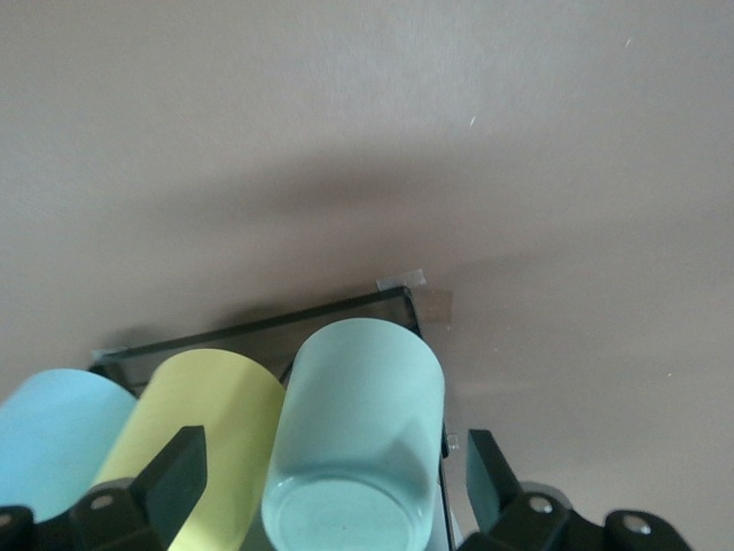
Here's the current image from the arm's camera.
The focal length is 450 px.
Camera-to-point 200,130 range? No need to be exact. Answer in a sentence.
It's about 259 mm away.
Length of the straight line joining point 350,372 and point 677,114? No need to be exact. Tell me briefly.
Roughly 232 mm in a straight line.
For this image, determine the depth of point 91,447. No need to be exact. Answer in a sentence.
Point 91,447 sits about 198 mm away.
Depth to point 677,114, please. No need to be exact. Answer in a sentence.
It's roughly 247 mm from the lens.
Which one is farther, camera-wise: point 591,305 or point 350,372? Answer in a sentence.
Point 591,305 is the more distant one.
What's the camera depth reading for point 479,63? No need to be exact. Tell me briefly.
242 mm or so.
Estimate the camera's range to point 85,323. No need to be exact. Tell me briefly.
Estimated at 305 mm.
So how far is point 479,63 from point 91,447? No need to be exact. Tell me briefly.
Close to 272 mm.
